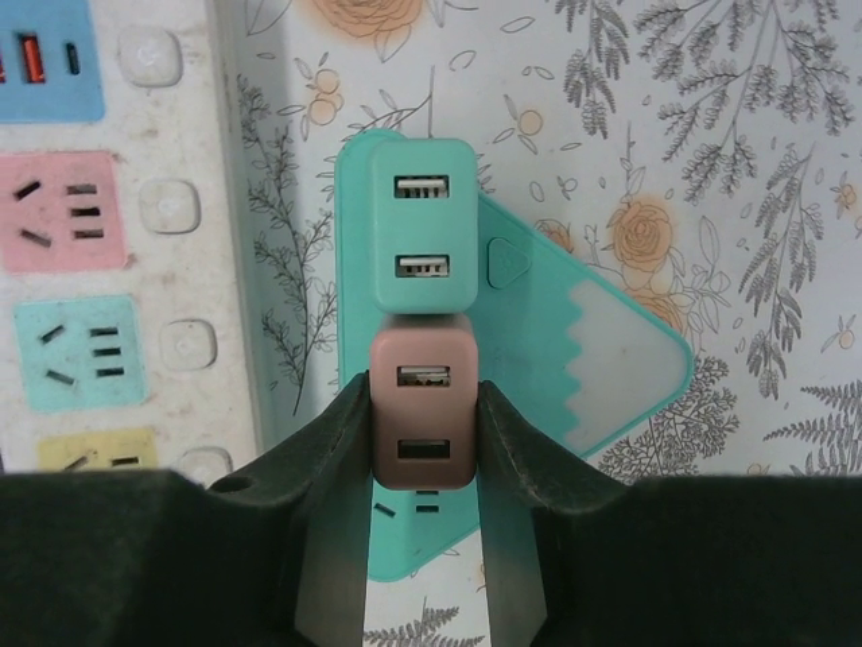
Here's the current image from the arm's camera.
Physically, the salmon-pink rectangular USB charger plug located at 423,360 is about 4.2 centimetres in length.
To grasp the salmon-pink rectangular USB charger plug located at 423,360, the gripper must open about 2.4 centimetres.
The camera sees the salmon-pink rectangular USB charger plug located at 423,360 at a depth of 12.3 centimetres.
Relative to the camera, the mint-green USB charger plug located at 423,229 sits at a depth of 12.0 centimetres.
